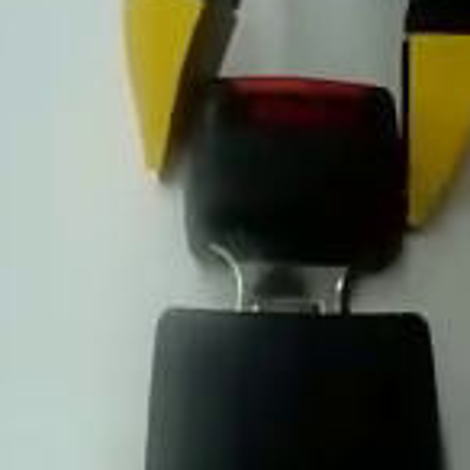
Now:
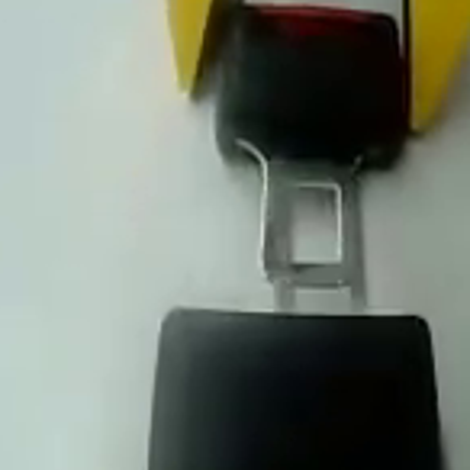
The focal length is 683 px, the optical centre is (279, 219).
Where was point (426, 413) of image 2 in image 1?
[425, 414]
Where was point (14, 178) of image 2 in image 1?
[12, 177]
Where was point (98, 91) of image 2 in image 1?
[96, 89]
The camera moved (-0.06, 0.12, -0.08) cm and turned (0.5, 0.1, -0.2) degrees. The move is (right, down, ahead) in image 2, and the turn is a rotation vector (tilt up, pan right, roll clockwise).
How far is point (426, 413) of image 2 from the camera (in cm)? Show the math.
Match in image 1: (425, 414)
Lens distortion: too large to triangulate
Depth ≈ 11.6 cm
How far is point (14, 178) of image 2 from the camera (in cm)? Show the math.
Match in image 1: (12, 177)
Lens distortion: too large to triangulate
Depth ≈ 17.9 cm
